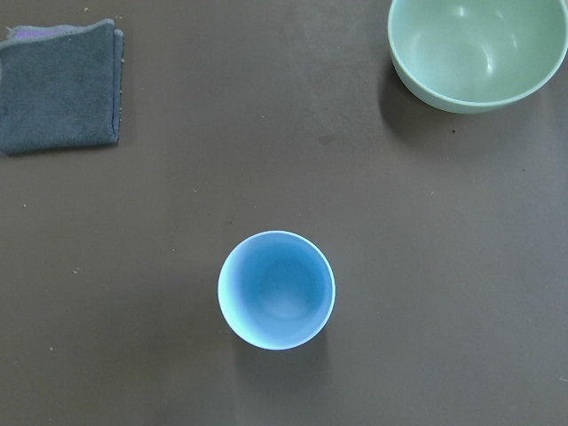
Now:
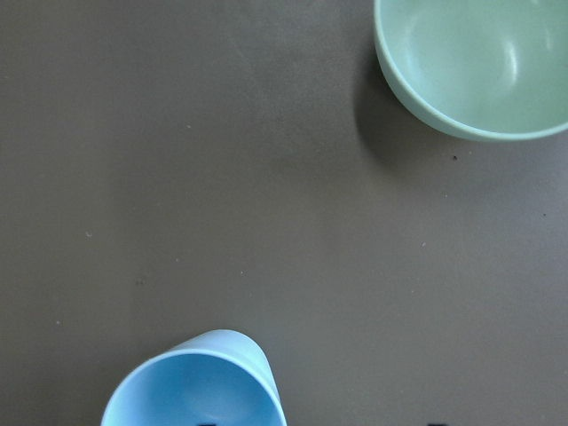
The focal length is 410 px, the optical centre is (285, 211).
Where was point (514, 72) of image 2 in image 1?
[493, 67]
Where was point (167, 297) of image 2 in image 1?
[248, 232]
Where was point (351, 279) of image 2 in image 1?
[379, 218]
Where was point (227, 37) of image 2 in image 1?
[289, 56]
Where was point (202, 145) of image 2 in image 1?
[272, 129]
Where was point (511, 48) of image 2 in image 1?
[491, 53]
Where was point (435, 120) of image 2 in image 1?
[431, 98]
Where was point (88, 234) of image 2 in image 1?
[195, 190]
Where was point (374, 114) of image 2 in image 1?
[392, 103]
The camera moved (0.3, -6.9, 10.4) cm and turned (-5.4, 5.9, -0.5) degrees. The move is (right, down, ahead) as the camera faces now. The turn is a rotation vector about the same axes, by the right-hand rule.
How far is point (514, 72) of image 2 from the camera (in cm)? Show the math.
Same point in image 1: (493, 67)
Lens distortion: small
With the camera's turn undone = (493, 67) rotated by (5.4, -5.9, 0.5) degrees = (450, 31)
Parallax in x = 450 - 514 = -64 px
Pixels from centre = 450 - 285 = 165 px
Depth = (focal length × move right - pixels from centre × move ahead) / parallax = (410 × 0.3 - 165 × 10.4) / (-64) = (123 - 1716) / (-64) = -1593 / (-64) = 24.9 cm
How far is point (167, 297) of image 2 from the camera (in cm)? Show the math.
Same point in image 1: (248, 232)
Lens distortion: small
With the camera's turn undone = (248, 232) rotated by (5.4, -5.9, 0.5) degrees = (205, 193)
Parallax in y = 193 - 297 = -104 px
Pixels from centre = 193 - 211 = -18 px
Depth = (focal length × move down - pixels from centre × move ahead) / parallax = (410 × (-6.9) - (-18) × 10.4) / (-104) = (-2829 - (-187.2)) / (-104) = -2641.8 / (-104) = 25.4 cm
